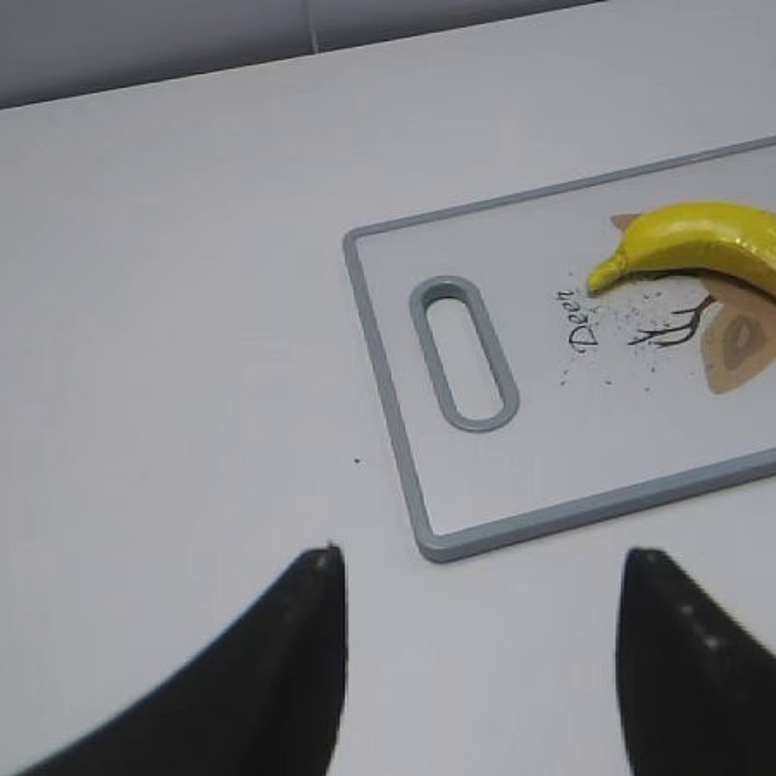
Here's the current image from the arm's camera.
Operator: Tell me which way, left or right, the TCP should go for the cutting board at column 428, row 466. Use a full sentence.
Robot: From the hand's current position, the cutting board at column 428, row 466 is to the left.
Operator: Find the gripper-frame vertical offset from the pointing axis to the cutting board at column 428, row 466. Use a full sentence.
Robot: The up/down move of the end effector in its own frame that lines it up with the cutting board at column 428, row 466 is 102 millimetres down.
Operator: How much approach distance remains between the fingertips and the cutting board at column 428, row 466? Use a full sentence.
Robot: Along the gripper's pointing direction, the cutting board at column 428, row 466 lies ahead of the fingertips by 261 millimetres.
